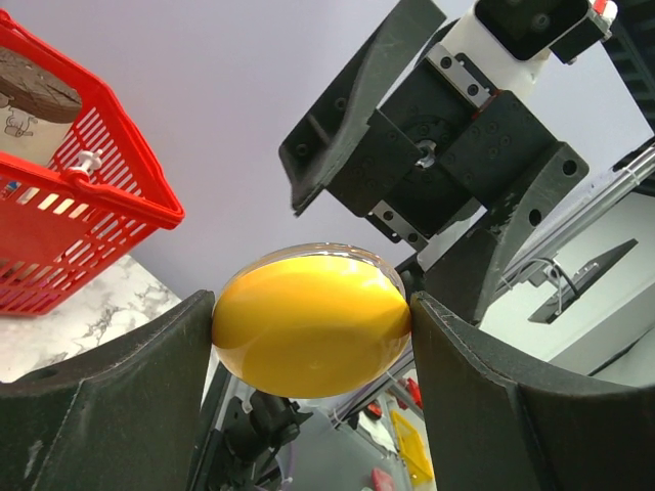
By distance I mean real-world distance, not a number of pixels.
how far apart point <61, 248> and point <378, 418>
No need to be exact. 0.97 meters
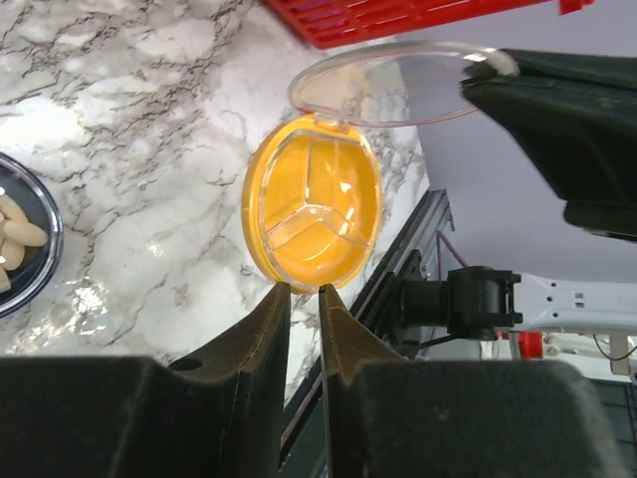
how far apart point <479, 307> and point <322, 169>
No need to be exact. 0.36 meters
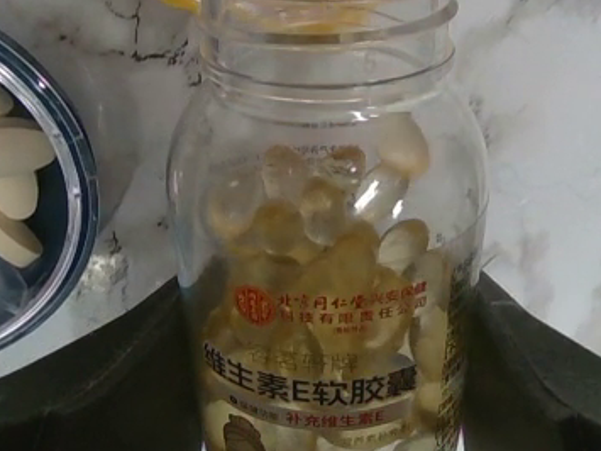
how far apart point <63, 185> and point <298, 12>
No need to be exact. 0.07 meters
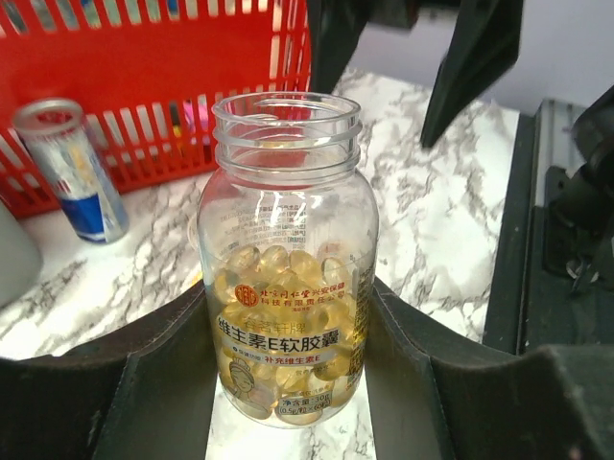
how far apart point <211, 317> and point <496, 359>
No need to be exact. 0.08 meters
